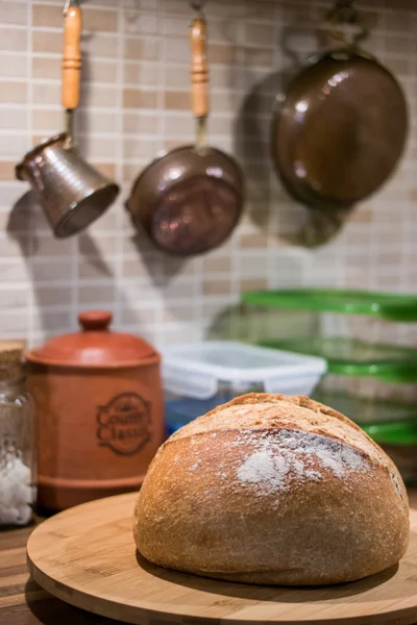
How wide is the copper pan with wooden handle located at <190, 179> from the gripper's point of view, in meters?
About 0.107 m, judging by the image.

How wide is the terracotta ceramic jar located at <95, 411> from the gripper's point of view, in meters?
About 0.122 m, judging by the image.

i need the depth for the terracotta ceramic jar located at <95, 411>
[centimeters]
The camera is 142.0 cm from the terracotta ceramic jar located at <95, 411>.

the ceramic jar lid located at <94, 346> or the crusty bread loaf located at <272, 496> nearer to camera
Looks like the crusty bread loaf.

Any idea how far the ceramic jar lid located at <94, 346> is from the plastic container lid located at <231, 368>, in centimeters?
Somewhere around 14.9 cm.

